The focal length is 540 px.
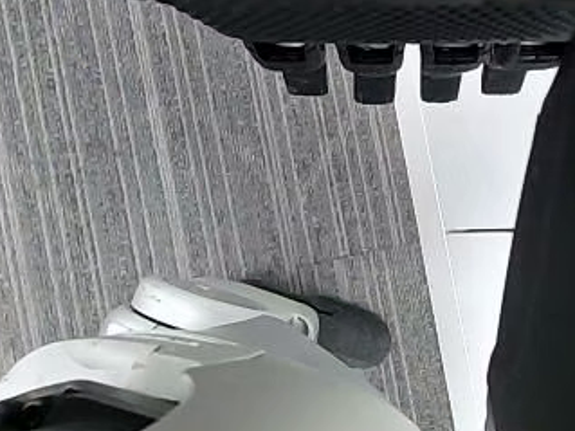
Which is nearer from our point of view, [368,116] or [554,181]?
[554,181]

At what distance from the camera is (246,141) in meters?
0.637

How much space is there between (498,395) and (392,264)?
59.2 centimetres

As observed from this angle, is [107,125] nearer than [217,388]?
No

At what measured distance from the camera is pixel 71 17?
630mm

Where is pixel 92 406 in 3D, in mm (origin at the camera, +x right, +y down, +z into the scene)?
(-45, 46, 147)

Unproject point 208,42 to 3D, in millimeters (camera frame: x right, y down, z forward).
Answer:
(-87, -199, 638)

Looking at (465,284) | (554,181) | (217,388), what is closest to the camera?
(554,181)

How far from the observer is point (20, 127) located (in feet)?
2.041

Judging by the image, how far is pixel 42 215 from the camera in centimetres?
62.1

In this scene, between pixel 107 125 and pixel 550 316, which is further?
pixel 107 125

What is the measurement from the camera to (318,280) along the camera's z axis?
0.641 m

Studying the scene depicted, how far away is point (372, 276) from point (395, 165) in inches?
5.50

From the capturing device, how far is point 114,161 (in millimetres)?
627

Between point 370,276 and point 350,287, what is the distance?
1.07 inches

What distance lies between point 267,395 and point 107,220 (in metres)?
0.559

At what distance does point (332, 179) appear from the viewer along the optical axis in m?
0.643

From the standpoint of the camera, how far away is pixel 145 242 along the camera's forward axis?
2.061ft

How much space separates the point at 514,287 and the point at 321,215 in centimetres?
58.0

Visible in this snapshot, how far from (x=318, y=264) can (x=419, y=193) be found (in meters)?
0.145

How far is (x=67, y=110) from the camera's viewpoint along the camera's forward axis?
24.62 inches

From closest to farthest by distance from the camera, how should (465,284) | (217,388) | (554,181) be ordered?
(554,181) < (217,388) < (465,284)

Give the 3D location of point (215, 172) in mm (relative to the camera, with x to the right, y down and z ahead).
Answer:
(-77, -50, 634)
